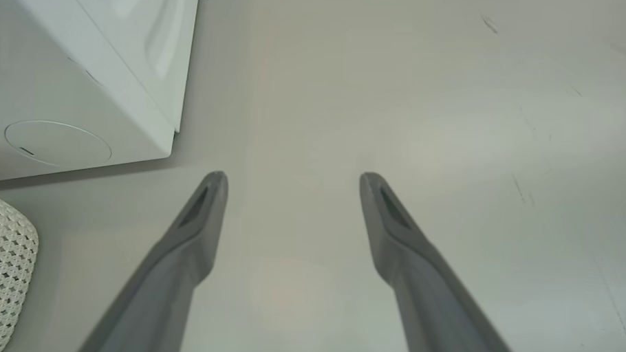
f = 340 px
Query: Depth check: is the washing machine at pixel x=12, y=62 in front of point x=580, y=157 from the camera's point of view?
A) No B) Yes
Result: B
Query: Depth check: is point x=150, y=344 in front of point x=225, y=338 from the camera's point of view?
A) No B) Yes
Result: B
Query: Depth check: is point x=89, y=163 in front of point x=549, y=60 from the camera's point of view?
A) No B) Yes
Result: B
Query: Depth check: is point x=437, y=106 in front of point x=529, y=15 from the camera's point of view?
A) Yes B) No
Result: A
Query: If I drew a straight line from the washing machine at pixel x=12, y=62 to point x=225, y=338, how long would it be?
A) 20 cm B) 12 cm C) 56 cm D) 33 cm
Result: D
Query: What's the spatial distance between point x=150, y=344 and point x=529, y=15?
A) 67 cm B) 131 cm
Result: A
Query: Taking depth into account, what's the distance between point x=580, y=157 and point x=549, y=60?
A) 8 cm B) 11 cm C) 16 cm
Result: C
